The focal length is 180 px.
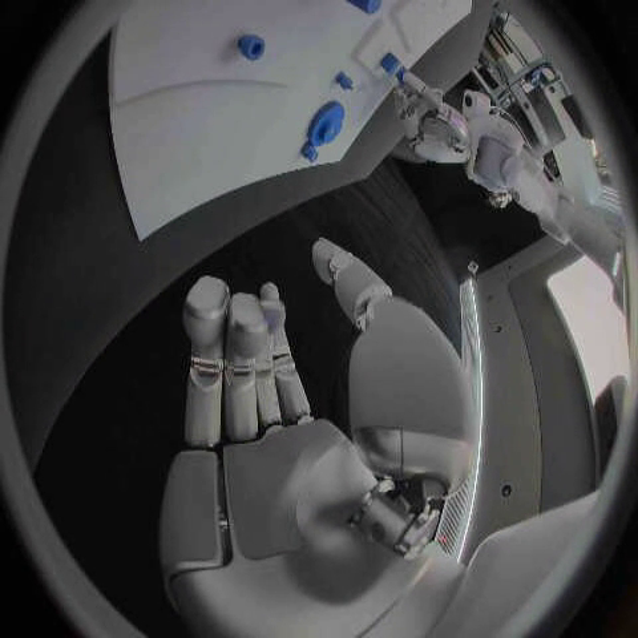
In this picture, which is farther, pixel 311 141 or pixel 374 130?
pixel 374 130

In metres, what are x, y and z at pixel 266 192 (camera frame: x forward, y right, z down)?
(0.270, -0.080, -0.171)

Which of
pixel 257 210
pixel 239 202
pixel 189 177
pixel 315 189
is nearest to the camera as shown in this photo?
pixel 189 177

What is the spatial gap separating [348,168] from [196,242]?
0.45m

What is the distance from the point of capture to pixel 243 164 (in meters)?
0.17

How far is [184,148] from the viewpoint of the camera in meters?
0.10

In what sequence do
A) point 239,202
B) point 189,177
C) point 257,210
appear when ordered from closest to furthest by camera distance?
point 189,177, point 239,202, point 257,210

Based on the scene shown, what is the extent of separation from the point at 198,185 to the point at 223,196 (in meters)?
0.06

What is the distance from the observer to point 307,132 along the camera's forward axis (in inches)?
7.56

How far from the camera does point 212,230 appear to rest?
229 mm

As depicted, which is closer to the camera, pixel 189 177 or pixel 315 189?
pixel 189 177

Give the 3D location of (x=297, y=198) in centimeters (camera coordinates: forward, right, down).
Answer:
(38.2, -3.9, -22.2)

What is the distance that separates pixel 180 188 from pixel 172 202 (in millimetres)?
14

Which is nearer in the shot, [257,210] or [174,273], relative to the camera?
[174,273]

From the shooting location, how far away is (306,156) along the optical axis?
8.65 inches

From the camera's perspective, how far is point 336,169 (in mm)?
408

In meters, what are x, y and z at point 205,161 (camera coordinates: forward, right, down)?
(0.122, -0.099, -0.114)

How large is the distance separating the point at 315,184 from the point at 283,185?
0.13 metres

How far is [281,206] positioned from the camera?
35.3cm

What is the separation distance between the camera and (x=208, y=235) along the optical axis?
0.751 feet

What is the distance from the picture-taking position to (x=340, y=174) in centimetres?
46.2

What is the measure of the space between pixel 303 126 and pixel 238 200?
12.3cm

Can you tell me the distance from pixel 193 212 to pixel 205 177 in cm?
5.3
